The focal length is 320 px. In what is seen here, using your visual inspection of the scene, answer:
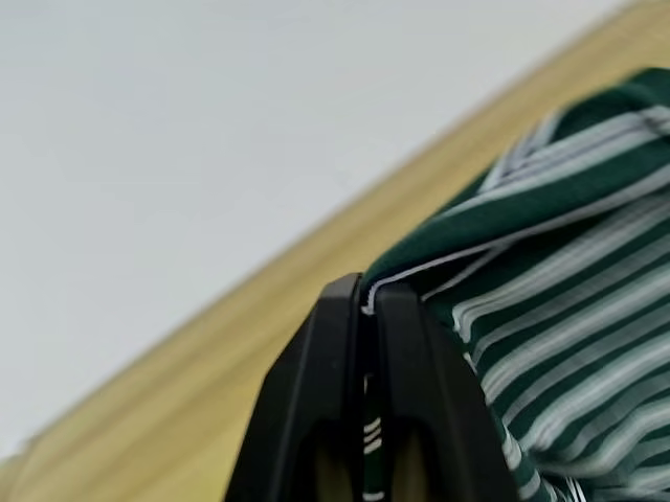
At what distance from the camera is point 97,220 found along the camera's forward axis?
1.601ft

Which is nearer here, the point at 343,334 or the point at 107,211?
the point at 343,334

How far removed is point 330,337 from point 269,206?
1.591ft

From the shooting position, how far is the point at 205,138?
1.534 feet

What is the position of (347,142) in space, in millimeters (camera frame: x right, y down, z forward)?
(9, -197, 503)

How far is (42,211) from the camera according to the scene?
46.8 cm

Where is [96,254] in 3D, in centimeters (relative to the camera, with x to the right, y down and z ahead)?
(-39.2, -1.9, 50.9)

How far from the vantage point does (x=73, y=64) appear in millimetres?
407

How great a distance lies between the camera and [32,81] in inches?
15.92

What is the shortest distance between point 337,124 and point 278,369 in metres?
0.487

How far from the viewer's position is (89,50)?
0.405 m

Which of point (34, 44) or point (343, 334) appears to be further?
point (34, 44)

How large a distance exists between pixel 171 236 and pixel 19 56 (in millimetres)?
288

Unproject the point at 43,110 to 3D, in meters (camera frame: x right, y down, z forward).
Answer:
(-0.400, -0.210, 0.419)

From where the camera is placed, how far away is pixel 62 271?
50.8 cm

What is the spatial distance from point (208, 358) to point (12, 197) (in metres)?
0.367

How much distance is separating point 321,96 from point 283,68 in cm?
6.4

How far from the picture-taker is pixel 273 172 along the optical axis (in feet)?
1.643

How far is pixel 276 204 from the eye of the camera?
524mm

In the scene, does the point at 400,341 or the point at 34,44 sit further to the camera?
the point at 34,44

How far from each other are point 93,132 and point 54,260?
217 millimetres
